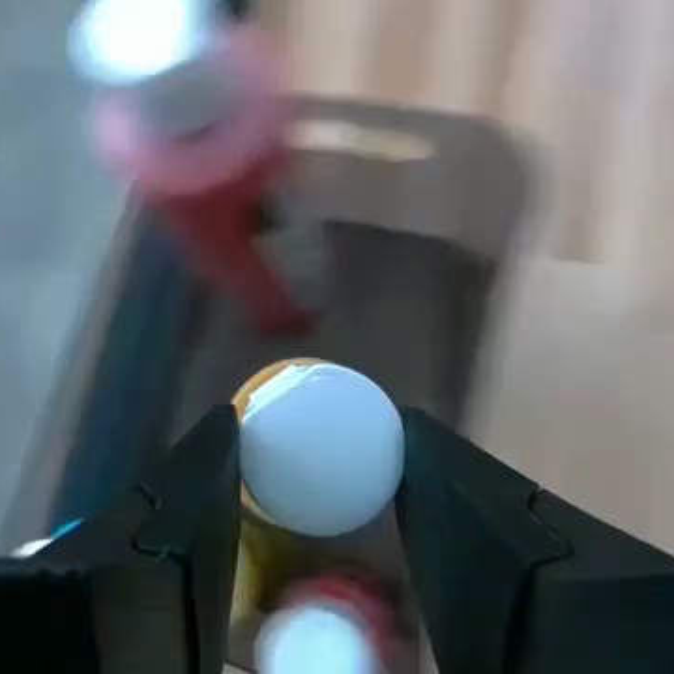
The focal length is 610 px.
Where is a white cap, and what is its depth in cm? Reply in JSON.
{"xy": [321, 427], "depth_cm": 9.5}
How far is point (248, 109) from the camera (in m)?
0.153
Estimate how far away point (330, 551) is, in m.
0.249
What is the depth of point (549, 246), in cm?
26.2
